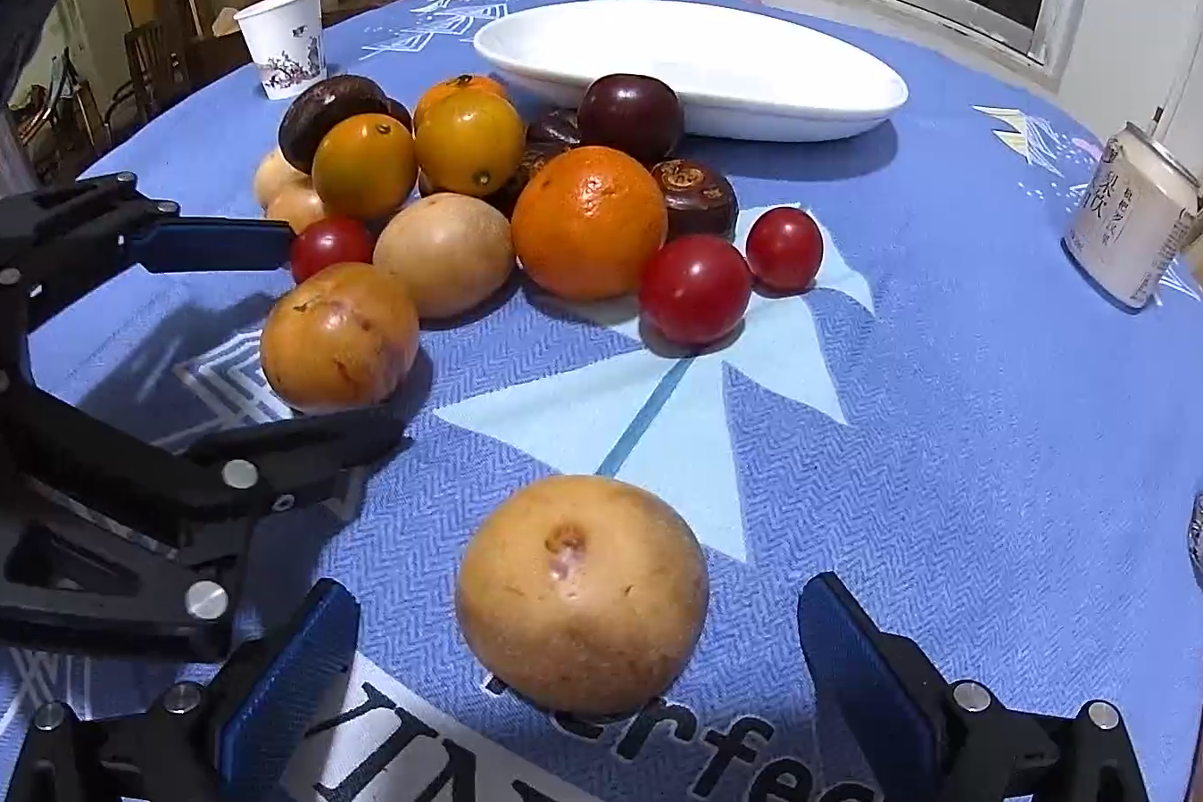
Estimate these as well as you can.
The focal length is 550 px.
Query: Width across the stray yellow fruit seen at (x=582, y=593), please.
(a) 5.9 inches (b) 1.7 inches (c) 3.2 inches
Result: (b)
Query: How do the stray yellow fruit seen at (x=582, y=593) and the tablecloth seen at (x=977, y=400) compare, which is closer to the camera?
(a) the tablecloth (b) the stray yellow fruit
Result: (b)
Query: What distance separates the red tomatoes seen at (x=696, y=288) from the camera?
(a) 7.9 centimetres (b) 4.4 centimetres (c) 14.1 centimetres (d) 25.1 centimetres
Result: (c)
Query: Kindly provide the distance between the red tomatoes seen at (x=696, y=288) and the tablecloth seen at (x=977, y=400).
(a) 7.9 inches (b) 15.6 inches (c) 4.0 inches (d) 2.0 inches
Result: (c)
